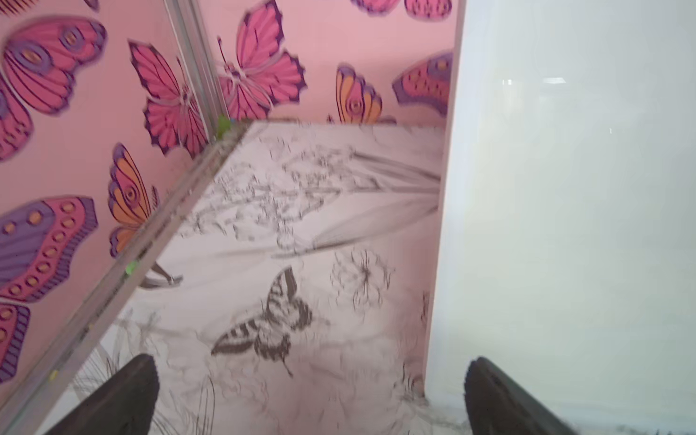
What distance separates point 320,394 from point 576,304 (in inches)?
6.40

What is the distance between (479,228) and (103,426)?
160mm

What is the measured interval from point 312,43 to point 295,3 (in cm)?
5.3

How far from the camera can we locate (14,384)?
26.9cm

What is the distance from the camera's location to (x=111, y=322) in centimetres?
26.7

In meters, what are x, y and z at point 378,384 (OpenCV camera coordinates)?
(0.019, 0.108, 0.234)

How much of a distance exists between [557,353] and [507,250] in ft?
0.23

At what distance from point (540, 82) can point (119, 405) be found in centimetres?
17.4

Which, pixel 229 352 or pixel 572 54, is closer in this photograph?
pixel 572 54

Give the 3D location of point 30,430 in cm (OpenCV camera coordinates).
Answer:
(-22.6, 14.2, 21.2)

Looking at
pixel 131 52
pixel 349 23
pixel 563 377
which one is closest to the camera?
pixel 563 377

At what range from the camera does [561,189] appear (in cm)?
15.8

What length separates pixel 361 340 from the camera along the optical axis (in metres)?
0.26

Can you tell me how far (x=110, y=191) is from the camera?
0.34 meters

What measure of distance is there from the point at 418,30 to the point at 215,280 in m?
0.38

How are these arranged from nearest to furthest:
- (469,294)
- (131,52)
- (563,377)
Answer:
1. (469,294)
2. (563,377)
3. (131,52)

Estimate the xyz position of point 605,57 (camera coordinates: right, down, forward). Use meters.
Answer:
(0.100, -0.059, 0.134)

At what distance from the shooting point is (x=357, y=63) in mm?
454

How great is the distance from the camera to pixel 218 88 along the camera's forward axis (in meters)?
0.50

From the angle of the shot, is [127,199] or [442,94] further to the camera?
[442,94]

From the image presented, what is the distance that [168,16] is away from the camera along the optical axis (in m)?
0.40

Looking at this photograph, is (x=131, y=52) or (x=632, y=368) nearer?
(x=632, y=368)

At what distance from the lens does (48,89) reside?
263 mm
